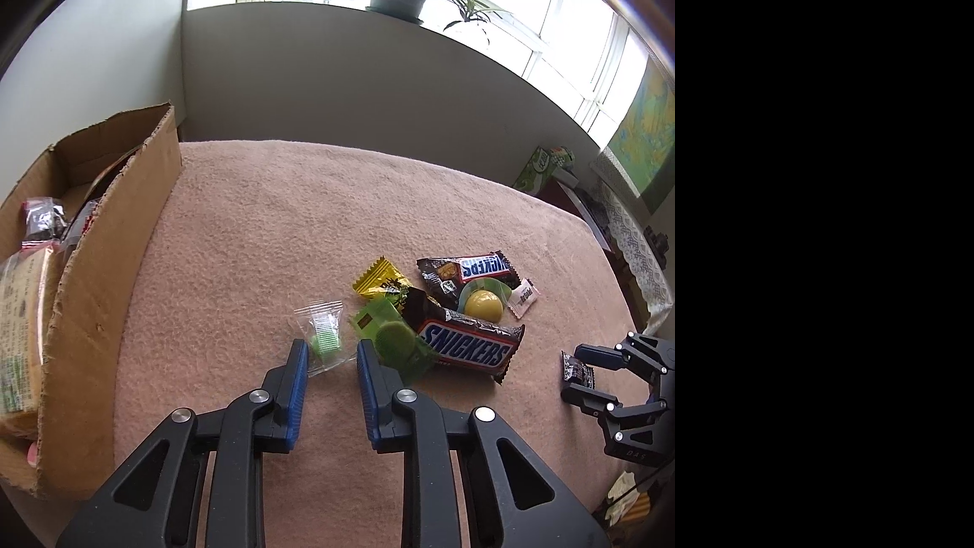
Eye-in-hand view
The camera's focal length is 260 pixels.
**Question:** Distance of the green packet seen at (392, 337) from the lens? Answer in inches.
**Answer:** about 4.9 in

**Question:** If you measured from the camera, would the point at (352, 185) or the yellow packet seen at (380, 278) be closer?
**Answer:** the yellow packet seen at (380, 278)

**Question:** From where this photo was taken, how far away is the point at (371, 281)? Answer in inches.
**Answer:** about 5.8 in

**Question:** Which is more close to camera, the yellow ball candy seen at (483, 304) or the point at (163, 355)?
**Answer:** the point at (163, 355)

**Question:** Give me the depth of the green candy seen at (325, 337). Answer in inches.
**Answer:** about 5.1 in

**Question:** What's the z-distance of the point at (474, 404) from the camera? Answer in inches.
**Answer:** about 4.7 in

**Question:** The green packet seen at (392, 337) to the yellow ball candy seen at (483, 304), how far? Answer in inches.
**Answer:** about 2.5 in

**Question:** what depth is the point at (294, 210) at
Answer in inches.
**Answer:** about 7.0 in

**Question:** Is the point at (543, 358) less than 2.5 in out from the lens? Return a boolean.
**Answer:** false

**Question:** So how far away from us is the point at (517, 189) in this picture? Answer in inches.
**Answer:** about 29.5 in

